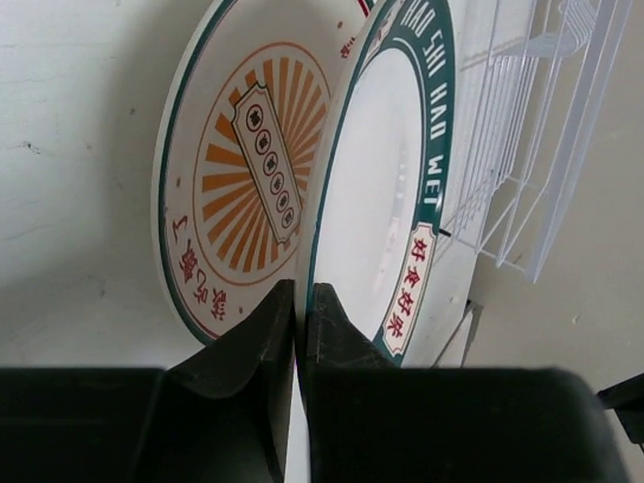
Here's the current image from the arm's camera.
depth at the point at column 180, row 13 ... 16.5 centimetres
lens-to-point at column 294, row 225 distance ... 24.6 centimetres
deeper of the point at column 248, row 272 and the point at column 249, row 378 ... The point at column 248, row 272
